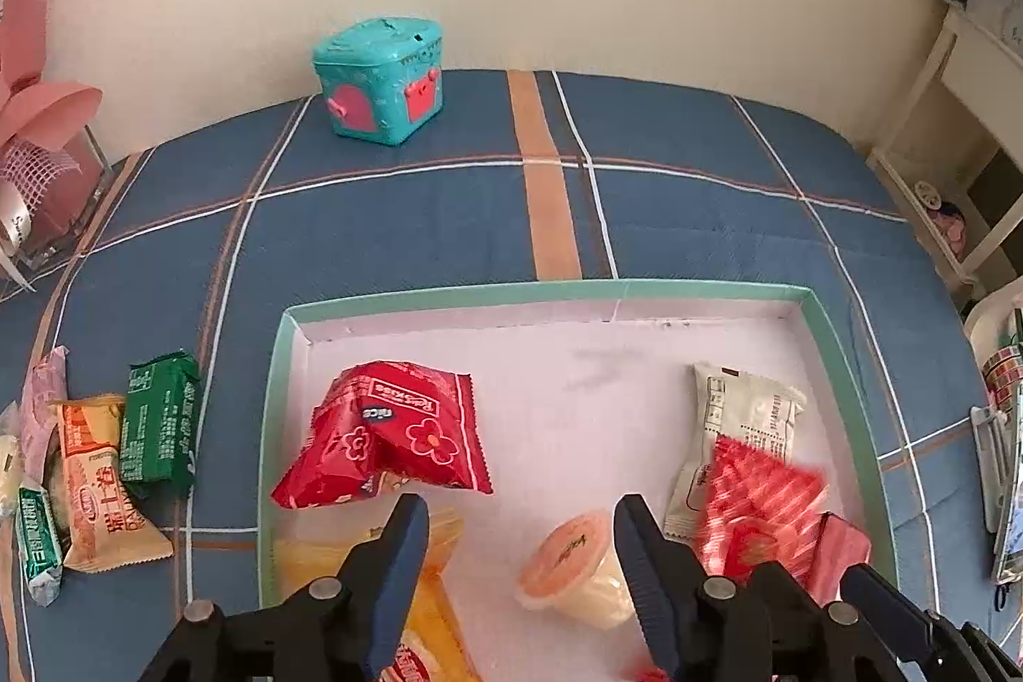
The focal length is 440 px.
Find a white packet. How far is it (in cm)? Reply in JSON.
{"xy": [736, 430], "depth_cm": 18.7}
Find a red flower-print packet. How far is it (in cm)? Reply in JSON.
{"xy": [392, 438], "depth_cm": 14.7}
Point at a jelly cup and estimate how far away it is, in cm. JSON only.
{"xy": [578, 567], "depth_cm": 14.7}
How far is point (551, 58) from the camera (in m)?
0.334
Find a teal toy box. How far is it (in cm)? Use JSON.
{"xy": [381, 83], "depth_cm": 23.2}
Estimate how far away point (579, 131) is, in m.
0.297
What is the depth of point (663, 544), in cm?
9.2
